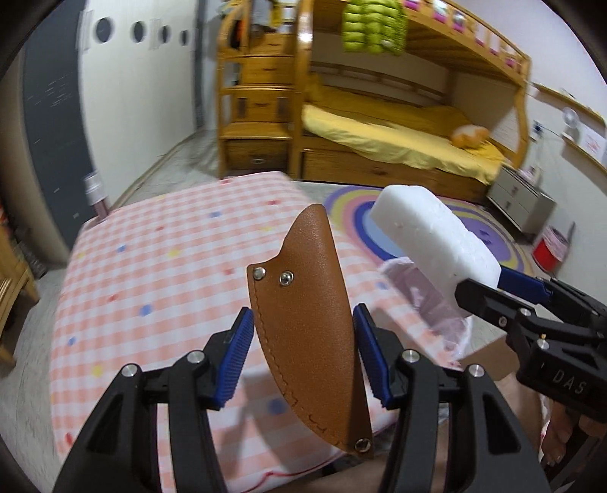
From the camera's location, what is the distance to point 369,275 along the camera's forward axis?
0.936ft

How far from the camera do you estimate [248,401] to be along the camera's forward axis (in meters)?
0.163

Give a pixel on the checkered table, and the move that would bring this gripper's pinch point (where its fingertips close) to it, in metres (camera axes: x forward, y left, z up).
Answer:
(151, 273), offset (0.120, 0.190, 0.013)

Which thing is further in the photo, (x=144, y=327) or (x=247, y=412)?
(x=144, y=327)

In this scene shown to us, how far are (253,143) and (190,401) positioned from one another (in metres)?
1.454

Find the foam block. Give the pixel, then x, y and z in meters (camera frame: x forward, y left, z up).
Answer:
[436,235], at (0.124, -0.080, 0.013)

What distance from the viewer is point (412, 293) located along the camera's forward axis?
1.847 ft

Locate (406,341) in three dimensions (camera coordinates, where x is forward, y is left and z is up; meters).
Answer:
(0.216, -0.108, -0.088)

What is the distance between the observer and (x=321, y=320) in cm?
10.9

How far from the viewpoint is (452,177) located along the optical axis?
4.376 feet

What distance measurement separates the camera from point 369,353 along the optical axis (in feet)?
0.284

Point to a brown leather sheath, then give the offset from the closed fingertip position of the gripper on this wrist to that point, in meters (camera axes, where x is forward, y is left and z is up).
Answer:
[307,322], offset (-0.020, -0.002, 0.003)

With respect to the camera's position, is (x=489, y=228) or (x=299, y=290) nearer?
(x=299, y=290)

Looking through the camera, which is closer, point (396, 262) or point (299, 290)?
point (299, 290)

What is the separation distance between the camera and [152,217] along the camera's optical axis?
1.104 ft

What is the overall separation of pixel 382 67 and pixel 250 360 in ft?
9.593

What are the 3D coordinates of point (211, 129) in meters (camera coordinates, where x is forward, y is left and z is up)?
(2.283, 1.055, 1.470)

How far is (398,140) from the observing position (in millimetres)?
1210

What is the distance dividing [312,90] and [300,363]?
82.59 inches

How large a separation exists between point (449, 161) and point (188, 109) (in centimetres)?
229.9
